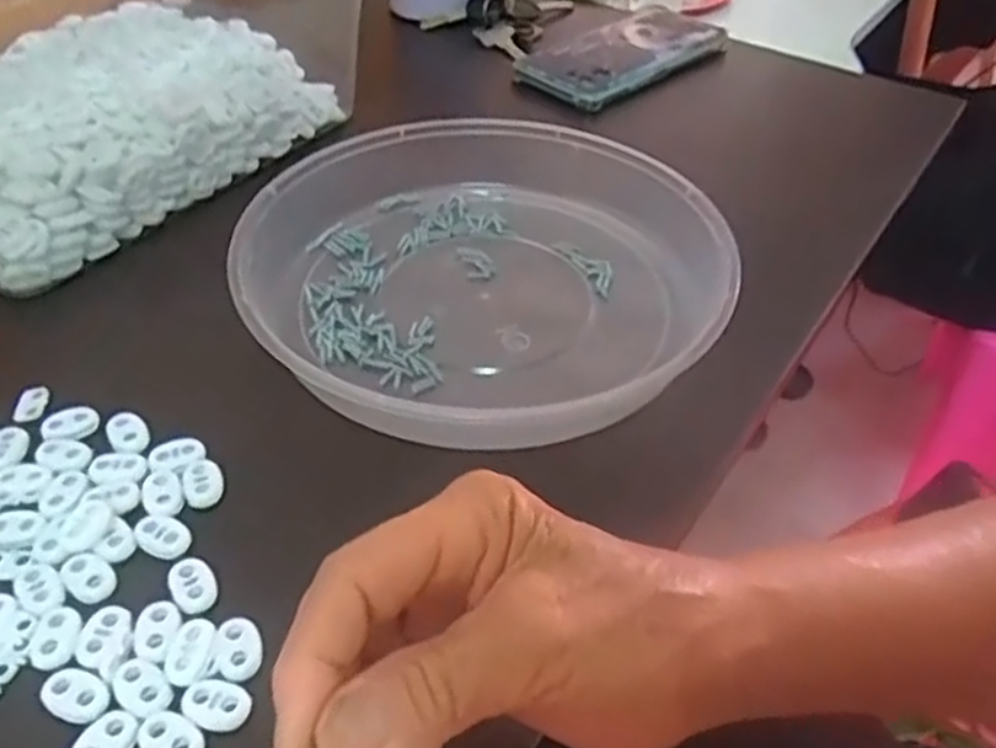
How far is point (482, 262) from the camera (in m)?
0.421
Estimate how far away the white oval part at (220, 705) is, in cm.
29.2
